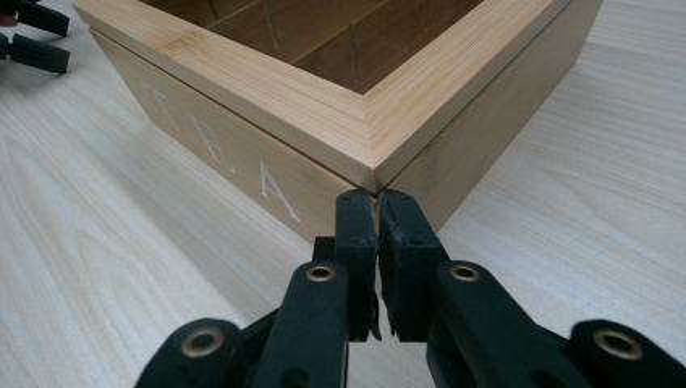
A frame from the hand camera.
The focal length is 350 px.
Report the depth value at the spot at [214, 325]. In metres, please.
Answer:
0.060
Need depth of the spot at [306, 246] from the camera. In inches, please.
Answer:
7.4
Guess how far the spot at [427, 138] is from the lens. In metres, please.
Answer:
0.098
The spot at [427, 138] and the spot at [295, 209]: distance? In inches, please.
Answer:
3.5
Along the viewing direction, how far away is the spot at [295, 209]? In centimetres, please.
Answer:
16.9
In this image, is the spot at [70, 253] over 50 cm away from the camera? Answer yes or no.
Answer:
No
